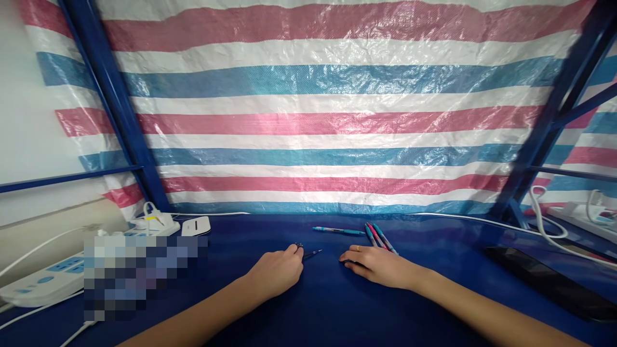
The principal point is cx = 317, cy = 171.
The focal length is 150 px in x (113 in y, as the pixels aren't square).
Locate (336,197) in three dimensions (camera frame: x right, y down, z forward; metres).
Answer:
(0.071, 0.128, 0.573)

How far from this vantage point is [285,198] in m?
0.572

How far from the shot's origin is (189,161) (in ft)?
1.704

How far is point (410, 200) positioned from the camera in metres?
0.534

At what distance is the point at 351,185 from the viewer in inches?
21.64

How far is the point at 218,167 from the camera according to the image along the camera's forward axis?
1.762 ft

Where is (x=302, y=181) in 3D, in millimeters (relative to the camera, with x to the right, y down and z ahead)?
(-52, 44, 544)

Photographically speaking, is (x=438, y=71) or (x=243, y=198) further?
(x=243, y=198)

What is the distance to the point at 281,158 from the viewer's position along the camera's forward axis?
0.504 metres

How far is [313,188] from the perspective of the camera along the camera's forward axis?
0.559 meters

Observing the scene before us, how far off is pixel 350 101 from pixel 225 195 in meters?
0.585

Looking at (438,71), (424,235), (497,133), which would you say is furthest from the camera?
(424,235)

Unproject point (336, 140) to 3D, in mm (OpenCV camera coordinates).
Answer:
(60, -123, 465)

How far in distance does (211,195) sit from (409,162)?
711mm

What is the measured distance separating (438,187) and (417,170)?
0.106 m

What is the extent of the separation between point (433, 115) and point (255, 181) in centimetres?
62.9

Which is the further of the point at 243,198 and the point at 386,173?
the point at 243,198

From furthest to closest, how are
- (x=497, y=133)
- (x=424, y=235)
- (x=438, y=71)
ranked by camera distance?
(x=424, y=235), (x=497, y=133), (x=438, y=71)

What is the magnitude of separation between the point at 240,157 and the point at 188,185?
0.829 ft

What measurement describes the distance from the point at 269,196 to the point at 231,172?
17.5 centimetres

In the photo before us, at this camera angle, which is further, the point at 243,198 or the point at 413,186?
the point at 243,198

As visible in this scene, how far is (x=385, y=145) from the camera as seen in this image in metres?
0.485

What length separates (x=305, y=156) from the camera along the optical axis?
0.493m
